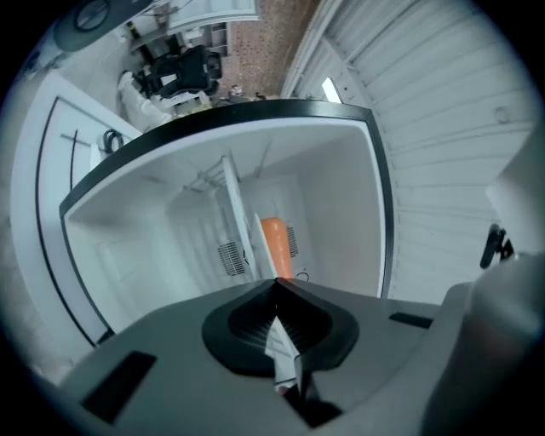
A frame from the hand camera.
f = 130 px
- Please compare the spot at pixel column 265, row 178 and the spot at pixel column 204, row 169 and say which is nearer to the camera.
- the spot at pixel column 204, row 169
- Farther one, the spot at pixel column 219, row 224 or the spot at pixel column 304, row 135?
- the spot at pixel column 219, row 224
- For this image, is the camera closer to the spot at pixel column 204, row 124 or not, when compared with the spot at pixel column 294, row 226?
- yes
- Please tell me the depth of the spot at pixel column 168, row 298 as seen from the camera. (Unit: m)
- 0.212 m
